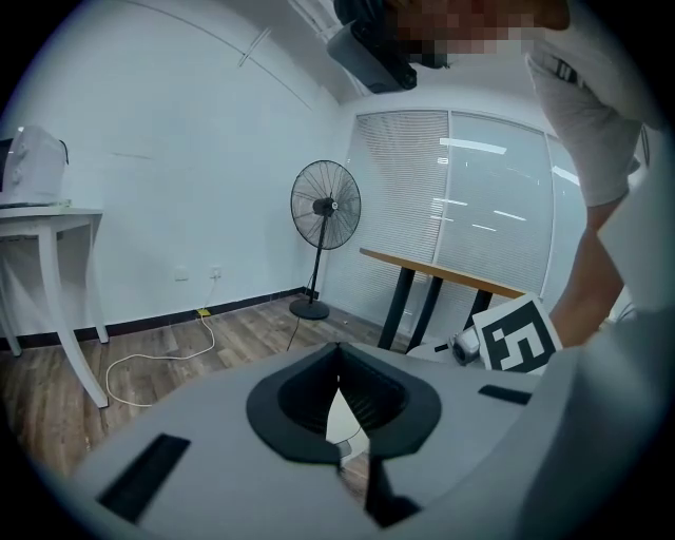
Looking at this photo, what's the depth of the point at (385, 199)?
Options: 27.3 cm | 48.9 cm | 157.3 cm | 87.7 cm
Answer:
157.3 cm
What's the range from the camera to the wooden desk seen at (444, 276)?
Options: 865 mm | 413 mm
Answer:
413 mm
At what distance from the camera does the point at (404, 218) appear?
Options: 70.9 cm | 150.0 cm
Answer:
150.0 cm
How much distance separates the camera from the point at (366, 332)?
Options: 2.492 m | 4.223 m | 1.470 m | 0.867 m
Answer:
1.470 m
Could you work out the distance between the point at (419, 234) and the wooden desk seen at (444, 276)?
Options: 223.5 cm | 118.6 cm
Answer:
118.6 cm
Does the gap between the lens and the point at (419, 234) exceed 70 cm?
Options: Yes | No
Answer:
Yes
